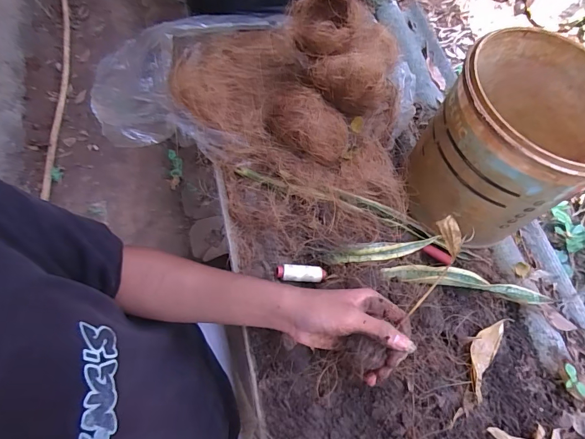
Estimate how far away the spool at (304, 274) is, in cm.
43.3
